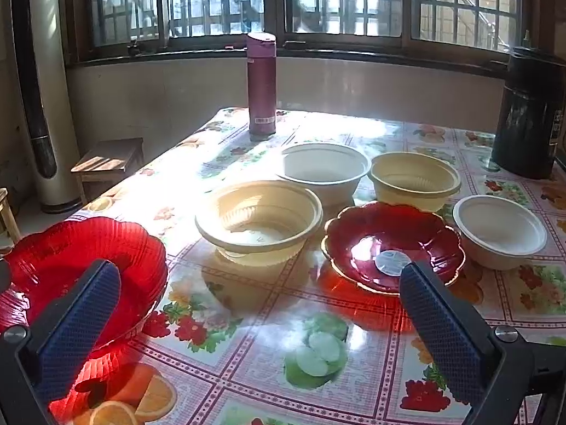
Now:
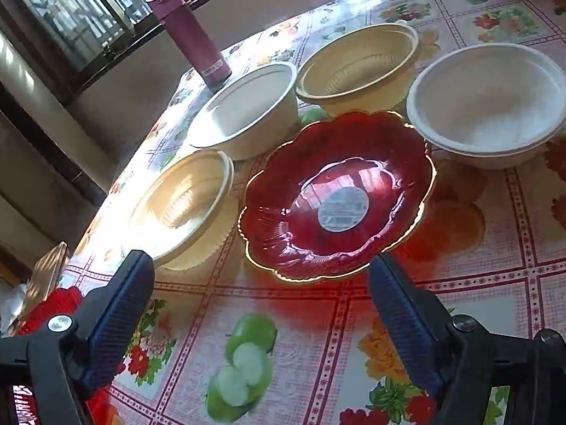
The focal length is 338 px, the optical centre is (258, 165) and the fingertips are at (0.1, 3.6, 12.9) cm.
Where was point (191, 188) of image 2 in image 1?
[255, 206]
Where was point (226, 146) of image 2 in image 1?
[311, 188]
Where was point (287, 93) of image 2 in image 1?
[365, 173]
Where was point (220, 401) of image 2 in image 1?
[299, 372]
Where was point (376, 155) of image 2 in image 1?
[420, 238]
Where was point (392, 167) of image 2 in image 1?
[430, 248]
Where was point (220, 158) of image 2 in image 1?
[306, 195]
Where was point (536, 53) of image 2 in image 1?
[530, 213]
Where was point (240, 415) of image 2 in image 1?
[322, 383]
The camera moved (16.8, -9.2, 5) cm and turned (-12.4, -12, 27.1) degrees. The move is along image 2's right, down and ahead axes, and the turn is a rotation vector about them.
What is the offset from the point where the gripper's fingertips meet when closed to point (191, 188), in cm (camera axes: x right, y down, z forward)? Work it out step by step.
Match in image 1: (255, 206)
Lens distortion: small
With the camera's turn undone = (255, 206) rotated by (12.4, 12, -27.1) degrees = (327, 115)
Disparity in x = 327 − 191 = 136 px
Pixels from centre = 327 − 258 = 69 px
Depth = (focal length × move right − pixels from centre × move ahead) ÷ disparity = (338 × 16.8 − 69 × 5) ÷ 136 = (5678.4 − 345) ÷ 136 = 5333.4 ÷ 136 = 39.2 cm
Right of the camera = (x − centre x) × depth ÷ focal length = (191 − 258) × 39.2 ÷ 338 = -7.8 cm
Down from the camera = (y − centre y) × depth ÷ focal length = (188 − 165) × 39.2 ÷ 338 = 2.7 cm
From the fingertips = (right, down, depth) − fingertips = (-7.8, 2.7, 39.2) − (0.1, 3.6, 12.9) = (-7.9, -0.9, 26.3) cm
Between the fingers? no
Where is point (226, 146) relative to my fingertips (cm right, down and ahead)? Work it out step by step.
Match in image 1: (311, 188)
Lens distortion: small
With the camera's turn undone = (311, 188) rotated by (12.4, 12, -27.1) degrees = (374, 70)
Disparity in x = 374 − 226 = 148 px
Pixels from centre = 374 − 258 = 116 px
Depth = (focal length × move right − pixels from centre × move ahead) ÷ disparity = (338 × 16.8 − 116 × 5) ÷ 148 = (5678.4 − 580) ÷ 148 = 5098.4 ÷ 148 = 34.4 cm
Right of the camera = (x − centre x) × depth ÷ focal length = (226 − 258) × 34.4 ÷ 338 = -3.3 cm
Down from the camera = (y − centre y) × depth ÷ focal length = (146 − 165) × 34.4 ÷ 338 = -1.9 cm
From the fingertips = (right, down, depth) − fingertips = (-3.3, -1.9, 34.4) − (0.1, 3.6, 12.9) = (-3.4, -5.5, 21.5) cm
Between the fingers? no
